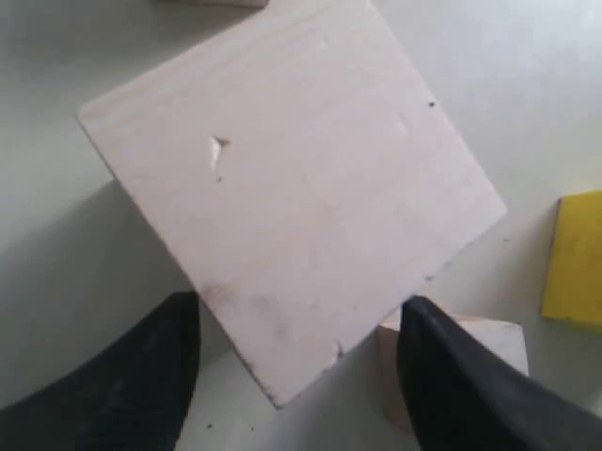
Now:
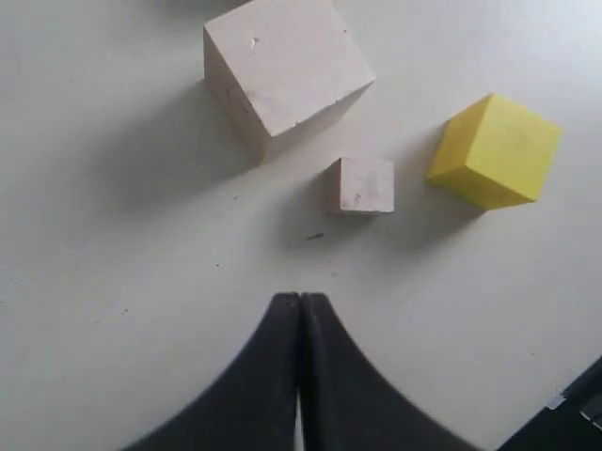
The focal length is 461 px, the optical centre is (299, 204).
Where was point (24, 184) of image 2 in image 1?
out of view
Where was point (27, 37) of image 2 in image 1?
out of view
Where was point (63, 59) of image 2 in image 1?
out of view
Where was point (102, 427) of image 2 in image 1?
out of view
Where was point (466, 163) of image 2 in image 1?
out of view
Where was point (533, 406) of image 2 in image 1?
out of view
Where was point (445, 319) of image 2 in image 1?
out of view
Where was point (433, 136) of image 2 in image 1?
[541, 231]
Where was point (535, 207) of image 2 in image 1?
out of view
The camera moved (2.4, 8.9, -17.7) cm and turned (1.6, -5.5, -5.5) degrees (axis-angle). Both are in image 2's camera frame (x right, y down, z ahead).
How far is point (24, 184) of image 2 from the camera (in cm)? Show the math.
In image 1: out of view, so can't triangulate
Depth by eye ≈ 32.5 cm
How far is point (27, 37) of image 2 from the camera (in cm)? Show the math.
In image 1: out of view, so can't triangulate
Depth by eye ≈ 33.8 cm
